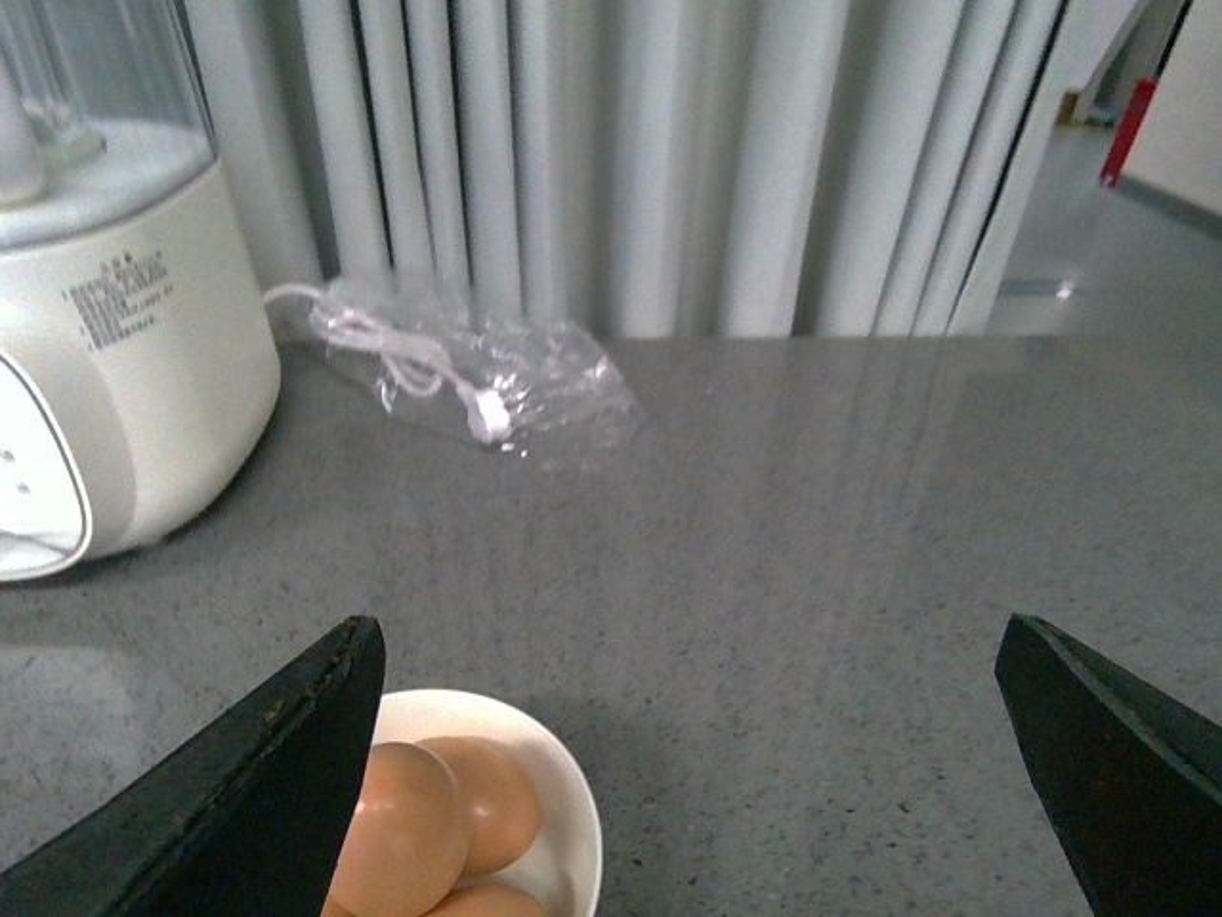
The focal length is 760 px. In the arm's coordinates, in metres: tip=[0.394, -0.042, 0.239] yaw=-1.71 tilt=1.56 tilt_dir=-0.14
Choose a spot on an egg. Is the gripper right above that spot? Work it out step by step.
Egg: at (396, 833)
Where the gripper would land: below the image
Gap right in the image ≈ -0.064 m
Gap up in the image ≈ 0.046 m
Image right, in the arm's axes = (cos(yaw), sin(yaw)) = (cos(-1.71), sin(-1.71)) = (-0.139, -0.990)
Image up, in the arm's axes = (-sin(yaw), cos(yaw)) = (0.990, -0.139)
Move = gap right * image right + gap up * image up = -0.064 * (-0.139, -0.990) + 0.046 * (0.990, -0.139) = (0.054, 0.057) m
New position = tip + move = (0.394, -0.042) + (0.054, 0.057) = (0.448, 0.015) m
Distance to move = sqrt(0.054^2 + 0.057^2) = 0.079 m
Lined up (within 0.02 m)? 0.079 >= 0.02, so no
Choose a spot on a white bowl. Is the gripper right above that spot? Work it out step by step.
White bowl: at (568, 818)
Where the gripper would land: below the image
Gap right in the image ≈ -0.022 m
Gap up in the image ≈ 0.075 m
Image right, in the arm's axes = (cos(yaw), sin(yaw)) = (cos(-1.71), sin(-1.71)) = (-0.139, -0.990)
Image up, in the arm's axes = (-sin(yaw), cos(yaw)) = (0.990, -0.139)
Move = gap right * image right + gap up * image up = -0.022 * (-0.139, -0.990) + 0.075 * (0.990, -0.139) = (0.077, 0.011) m
New position = tip + move = (0.394, -0.042) + (0.077, 0.011) = (0.471, -0.031) m
Distance to move = sqrt(0.077^2 + 0.011^2) = 0.078 m
Lined up (within 0.02 m)? 0.078 >= 0.02, so no
